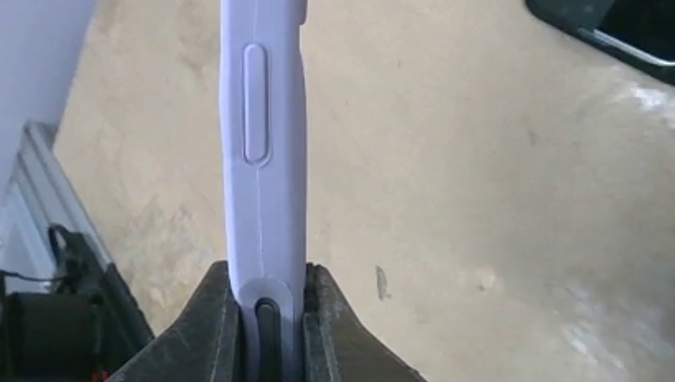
deeper of pixel x=181, y=66 and pixel x=272, y=0 = pixel x=181, y=66
range pixel x=272, y=0 to pixel x=527, y=114 = 170 millimetres
camera-nearest of pixel x=214, y=43 and pixel x=527, y=114 = pixel x=527, y=114
distance camera to pixel x=114, y=125 = 549 millimetres
estimated depth of pixel x=499, y=259 = 263 millimetres
est. distance pixel x=499, y=259 to pixel x=114, y=125 = 376 millimetres
distance between pixel x=12, y=295 and pixel x=181, y=66 = 189 millimetres
